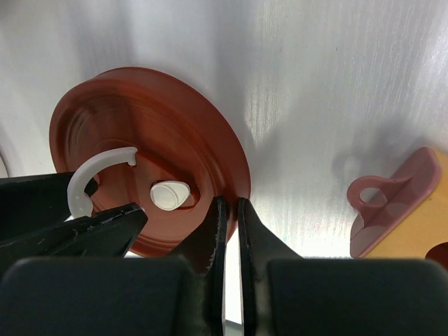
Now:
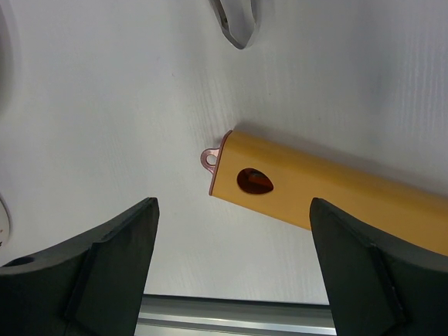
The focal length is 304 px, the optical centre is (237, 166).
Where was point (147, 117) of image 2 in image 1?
[297, 74]
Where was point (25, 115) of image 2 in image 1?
[43, 17]
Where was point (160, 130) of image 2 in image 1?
[315, 104]
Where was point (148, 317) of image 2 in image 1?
hidden
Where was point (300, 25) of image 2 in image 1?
out of view
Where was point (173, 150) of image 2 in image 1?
[327, 146]
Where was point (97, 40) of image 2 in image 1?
out of view
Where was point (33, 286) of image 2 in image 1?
on the gripper
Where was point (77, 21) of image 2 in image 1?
out of view
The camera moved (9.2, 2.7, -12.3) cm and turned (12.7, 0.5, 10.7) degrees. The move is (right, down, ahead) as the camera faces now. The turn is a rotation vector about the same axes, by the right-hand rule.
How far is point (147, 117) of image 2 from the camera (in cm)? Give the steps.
Same point in image 1: (297, 74)
Lens distortion: small
With the camera's turn undone = (297, 74) rotated by (-12.7, -0.5, -10.7) degrees = (281, 135)
Disparity in x = 281 - 147 = 134 px
Pixels from centre = 281 - 237 = 44 px
Depth = (focal length × move right - pixels from centre × move ahead) / disparity = (304 × 9.2 - 44 × (-12.3)) / 134 = (2796.8 - (-541.2)) / 134 = 3338 / 134 = 24.9 cm
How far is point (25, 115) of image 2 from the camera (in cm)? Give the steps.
Same point in image 1: (43, 17)
Lens distortion: small
With the camera's turn undone = (43, 17) rotated by (-12.7, -0.5, -10.7) degrees = (35, 128)
Disparity in y = 128 - 115 = 13 px
Pixels from centre = 128 - 166 = -38 px
Depth = (focal length × move down - pixels from centre × move ahead) / disparity = (304 × 2.7 - (-38) × (-12.3)) / 13 = (820.8 - 467.4) / 13 = 353.4 / 13 = 27.2 cm
